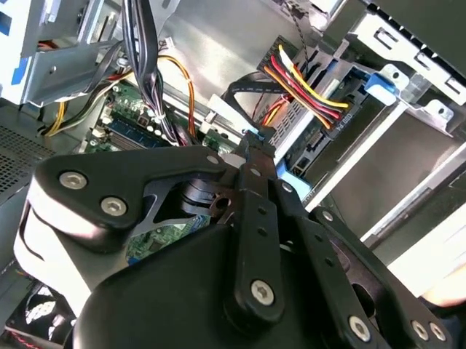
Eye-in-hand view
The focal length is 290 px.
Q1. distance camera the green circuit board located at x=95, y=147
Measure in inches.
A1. The z-distance from the camera to the green circuit board located at x=95, y=147 is 13.1 inches.

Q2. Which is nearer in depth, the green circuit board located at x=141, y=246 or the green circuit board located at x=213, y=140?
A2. Of the green circuit board located at x=213, y=140 and the green circuit board located at x=141, y=246, the one nearer the lens is the green circuit board located at x=213, y=140.

